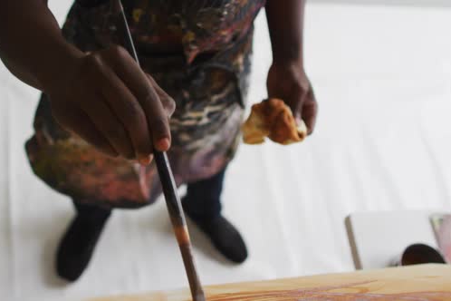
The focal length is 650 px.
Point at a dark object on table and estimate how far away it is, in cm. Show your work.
Location: (419, 256)
Endpoints: (393, 262), (441, 255)
Size in pixels = sqrt((441 - 393)^2 + (262 - 255)^2) = 49 px
Real size: about 8.0 cm
Distance from the camera = focal length * real size / size in pixels = 650 * 8.0 / 49 = 106.1 cm
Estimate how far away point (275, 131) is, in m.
0.997
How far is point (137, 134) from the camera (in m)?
0.738
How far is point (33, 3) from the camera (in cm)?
79.9
